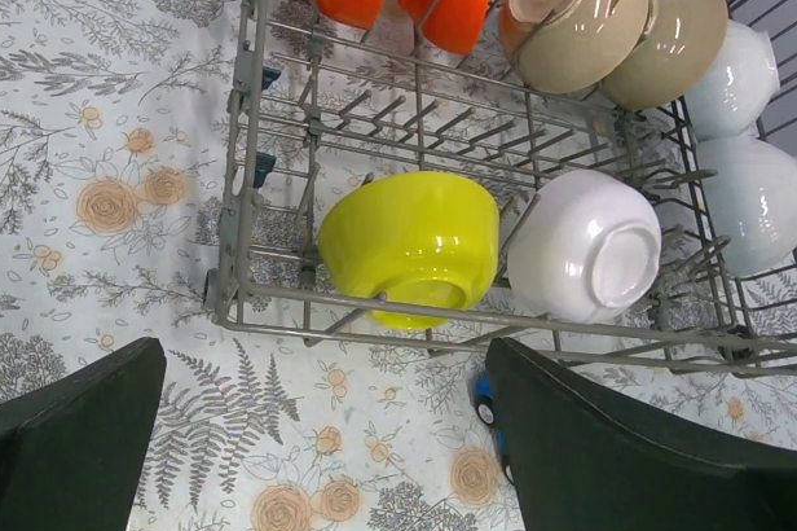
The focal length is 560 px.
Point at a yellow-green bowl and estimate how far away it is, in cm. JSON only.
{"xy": [410, 242], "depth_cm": 29.2}
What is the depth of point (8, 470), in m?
0.08
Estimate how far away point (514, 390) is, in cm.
12.9
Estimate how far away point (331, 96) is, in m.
0.47
